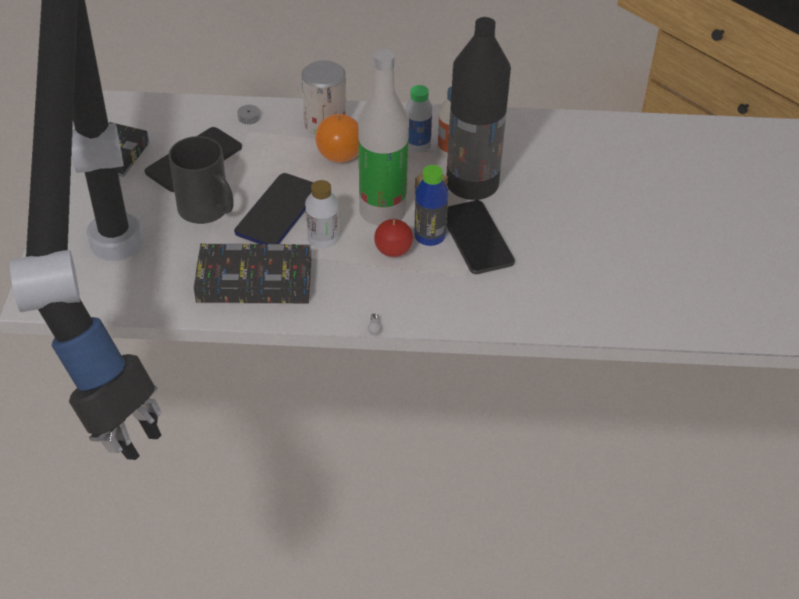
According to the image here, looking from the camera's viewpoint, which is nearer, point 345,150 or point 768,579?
point 345,150

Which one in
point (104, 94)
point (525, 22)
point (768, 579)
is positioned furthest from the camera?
point (525, 22)

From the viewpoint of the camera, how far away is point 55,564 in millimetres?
2483

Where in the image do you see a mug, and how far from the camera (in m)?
(202, 186), 1.868 m

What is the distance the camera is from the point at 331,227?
1865mm

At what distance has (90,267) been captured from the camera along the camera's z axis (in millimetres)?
1857

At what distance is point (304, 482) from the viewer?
8.626ft

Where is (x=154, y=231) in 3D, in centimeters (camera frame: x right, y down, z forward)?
(-38.6, -10.8, 191.3)

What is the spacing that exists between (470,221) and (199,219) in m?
0.43

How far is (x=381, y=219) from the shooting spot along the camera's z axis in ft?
6.29

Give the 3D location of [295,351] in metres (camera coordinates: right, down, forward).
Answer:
(-0.248, 0.123, 2.882)

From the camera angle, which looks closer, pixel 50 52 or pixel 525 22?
pixel 50 52

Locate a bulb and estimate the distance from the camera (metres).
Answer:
[374,324], 1.760 metres

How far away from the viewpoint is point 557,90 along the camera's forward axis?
11.778ft

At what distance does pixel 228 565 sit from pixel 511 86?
1757 mm

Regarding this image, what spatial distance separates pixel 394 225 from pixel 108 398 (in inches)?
22.89

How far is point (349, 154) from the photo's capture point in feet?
6.54

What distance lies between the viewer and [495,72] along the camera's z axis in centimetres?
180.2

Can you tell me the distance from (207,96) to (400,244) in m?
0.54
